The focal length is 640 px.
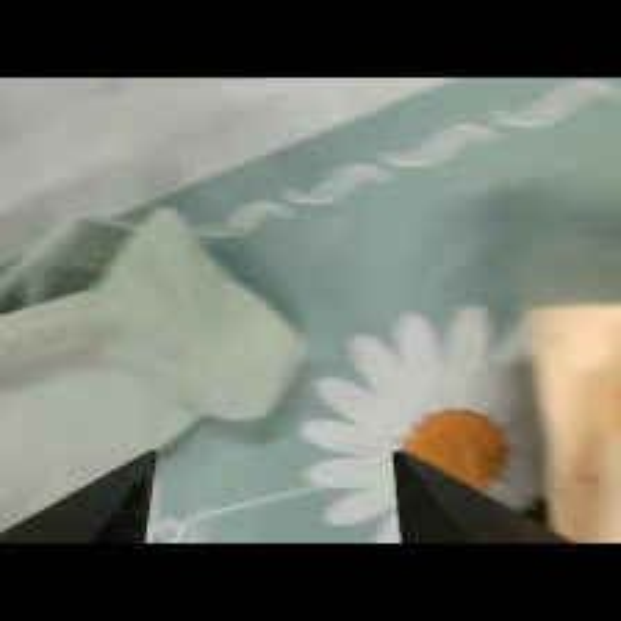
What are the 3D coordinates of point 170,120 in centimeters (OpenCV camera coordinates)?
(-3.9, -8.8, 24.8)

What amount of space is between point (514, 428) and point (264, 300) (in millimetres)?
109

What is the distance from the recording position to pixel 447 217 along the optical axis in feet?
0.760

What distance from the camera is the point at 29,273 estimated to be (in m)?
0.278

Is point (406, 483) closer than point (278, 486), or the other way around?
point (406, 483)

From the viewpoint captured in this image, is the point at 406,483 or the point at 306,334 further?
the point at 306,334

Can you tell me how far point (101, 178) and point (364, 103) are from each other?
111mm

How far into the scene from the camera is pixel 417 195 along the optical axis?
0.763ft

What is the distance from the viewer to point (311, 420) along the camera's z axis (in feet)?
0.865

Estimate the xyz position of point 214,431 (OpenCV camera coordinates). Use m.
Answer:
(-0.024, 0.038, 0.278)

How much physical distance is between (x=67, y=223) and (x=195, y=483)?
0.127 meters

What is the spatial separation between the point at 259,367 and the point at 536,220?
0.367 ft

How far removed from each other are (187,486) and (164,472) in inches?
0.47

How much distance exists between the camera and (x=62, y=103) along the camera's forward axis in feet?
0.840

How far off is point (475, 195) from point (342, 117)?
0.056 metres

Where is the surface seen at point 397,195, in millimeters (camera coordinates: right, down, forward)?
(47, -55, 234)

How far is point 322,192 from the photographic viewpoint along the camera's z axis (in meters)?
0.243

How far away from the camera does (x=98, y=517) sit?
0.146m

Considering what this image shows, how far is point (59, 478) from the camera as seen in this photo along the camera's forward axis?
0.980 feet

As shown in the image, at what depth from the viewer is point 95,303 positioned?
0.213m
